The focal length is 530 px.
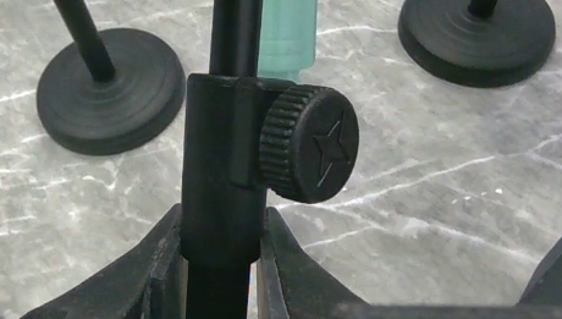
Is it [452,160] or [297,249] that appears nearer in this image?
[297,249]

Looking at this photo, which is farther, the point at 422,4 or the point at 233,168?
the point at 422,4

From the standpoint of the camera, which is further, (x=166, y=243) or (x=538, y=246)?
(x=538, y=246)

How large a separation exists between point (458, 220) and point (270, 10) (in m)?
0.187

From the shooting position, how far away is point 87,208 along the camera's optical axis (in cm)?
34.0

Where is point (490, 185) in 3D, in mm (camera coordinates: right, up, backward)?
(130, -16, -341)

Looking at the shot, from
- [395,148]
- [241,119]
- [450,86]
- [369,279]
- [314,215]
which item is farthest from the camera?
[450,86]

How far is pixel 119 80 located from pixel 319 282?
31.4 centimetres

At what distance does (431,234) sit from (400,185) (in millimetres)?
37

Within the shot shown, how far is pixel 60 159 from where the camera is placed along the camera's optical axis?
36.0cm

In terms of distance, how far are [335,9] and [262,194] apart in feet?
1.132

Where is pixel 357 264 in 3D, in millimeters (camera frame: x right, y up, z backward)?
(44, -61, -316)

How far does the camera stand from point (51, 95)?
0.369m

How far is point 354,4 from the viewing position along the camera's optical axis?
0.429 m

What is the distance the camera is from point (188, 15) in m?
0.430

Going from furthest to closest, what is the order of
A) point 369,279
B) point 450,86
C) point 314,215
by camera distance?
1. point 450,86
2. point 314,215
3. point 369,279

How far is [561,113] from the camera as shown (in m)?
0.367

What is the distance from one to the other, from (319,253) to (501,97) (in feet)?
0.566

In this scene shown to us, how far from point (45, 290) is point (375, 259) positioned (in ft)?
0.651

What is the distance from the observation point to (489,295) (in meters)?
0.305

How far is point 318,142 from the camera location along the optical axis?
98 millimetres

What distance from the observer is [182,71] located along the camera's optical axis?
398mm

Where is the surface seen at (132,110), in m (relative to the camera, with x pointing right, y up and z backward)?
(-0.103, 0.034, -0.360)
